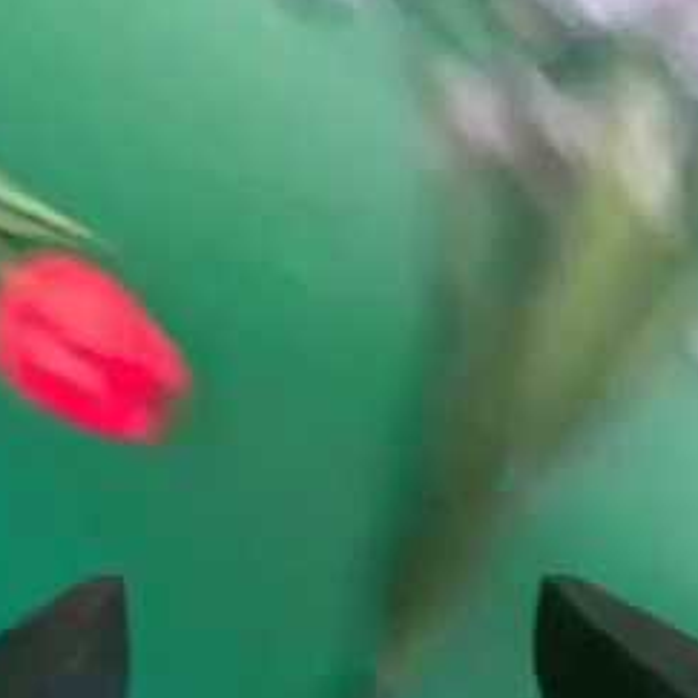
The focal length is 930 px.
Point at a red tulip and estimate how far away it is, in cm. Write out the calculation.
Pixel: (76, 343)
Edge pixels: (50, 410), (120, 284)
Span in the image = √((120 − 50)² + (410 − 284)²) = 144 px
True span ≈ 3.4 cm
Depth = focal length × true span / span in the image = 930 × 3.4 / 144 = 22.0 cm
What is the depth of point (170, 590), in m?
0.255
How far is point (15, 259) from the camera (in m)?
0.234
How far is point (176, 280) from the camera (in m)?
0.234
